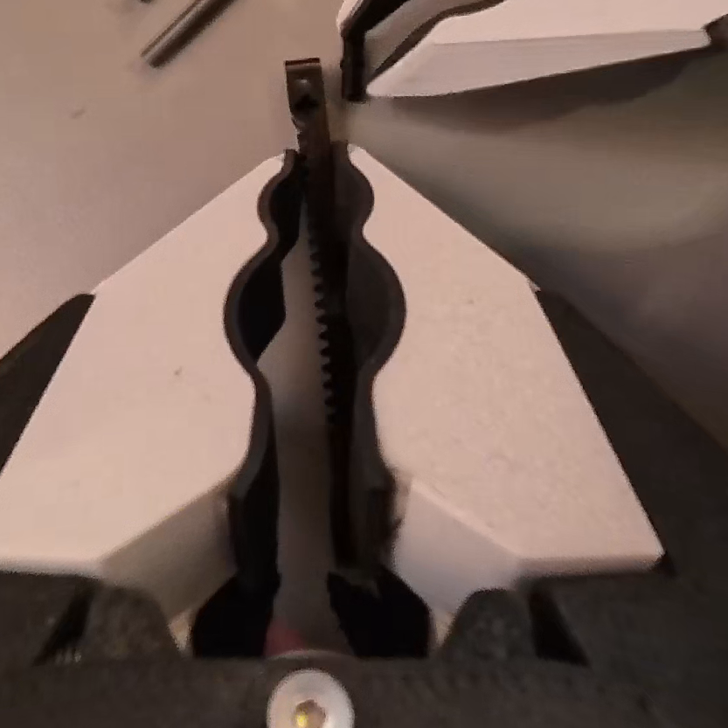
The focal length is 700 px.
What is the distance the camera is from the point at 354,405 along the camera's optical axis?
0.492ft

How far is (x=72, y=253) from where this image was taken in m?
0.15

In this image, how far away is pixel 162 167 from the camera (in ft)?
0.48

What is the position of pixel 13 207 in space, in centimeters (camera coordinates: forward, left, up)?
(14.5, 7.7, 3.5)

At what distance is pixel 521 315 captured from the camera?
93mm

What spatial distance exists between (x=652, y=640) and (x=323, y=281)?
0.317 ft

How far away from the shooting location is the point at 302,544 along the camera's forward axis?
0.15 metres

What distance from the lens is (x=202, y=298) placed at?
0.304 ft

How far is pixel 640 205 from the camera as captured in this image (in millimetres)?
154

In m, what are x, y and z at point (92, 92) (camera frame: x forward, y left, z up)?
(0.145, 0.061, 0.062)

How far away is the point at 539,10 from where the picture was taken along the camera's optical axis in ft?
0.36

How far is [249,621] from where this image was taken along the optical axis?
0.15 m

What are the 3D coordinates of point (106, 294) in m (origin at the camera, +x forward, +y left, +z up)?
(0.092, 0.035, 0.010)
